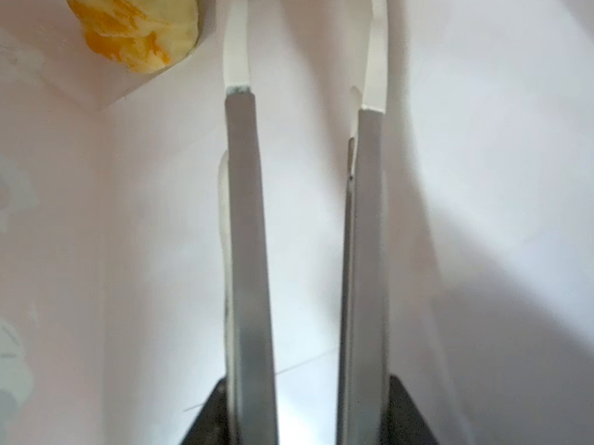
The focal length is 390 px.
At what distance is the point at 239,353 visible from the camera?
0.092 m

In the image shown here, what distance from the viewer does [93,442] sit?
226 millimetres

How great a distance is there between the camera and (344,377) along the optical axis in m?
0.093

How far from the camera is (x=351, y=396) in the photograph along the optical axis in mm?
90

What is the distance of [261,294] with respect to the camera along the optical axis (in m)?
0.097

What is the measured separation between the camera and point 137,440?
21.7 cm

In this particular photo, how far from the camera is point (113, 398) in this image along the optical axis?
225 mm

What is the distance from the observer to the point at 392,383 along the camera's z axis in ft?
0.309

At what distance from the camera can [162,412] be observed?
213mm
